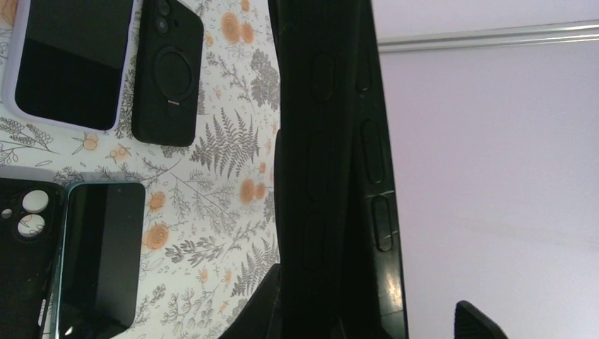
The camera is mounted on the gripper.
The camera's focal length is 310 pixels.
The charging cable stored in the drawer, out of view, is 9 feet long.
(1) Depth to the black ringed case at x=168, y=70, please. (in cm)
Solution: 31.5
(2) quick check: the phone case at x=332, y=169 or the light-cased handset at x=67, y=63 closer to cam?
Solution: phone case
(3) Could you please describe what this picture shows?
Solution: It shows several phones or phone cases lying on a white surface printed with grey leaves and orange shapes, with a large black gripper part in front and a pale, plain area to the right.
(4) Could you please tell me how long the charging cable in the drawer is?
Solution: The charging cable is 9 feet long.
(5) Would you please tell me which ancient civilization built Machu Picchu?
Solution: Machu Picchu was built by the Inca civilization.
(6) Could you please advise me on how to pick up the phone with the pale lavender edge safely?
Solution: Grip it gently by its side edges and avoid pressing on the screen.
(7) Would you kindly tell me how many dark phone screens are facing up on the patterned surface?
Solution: There are two dark screens facing up.
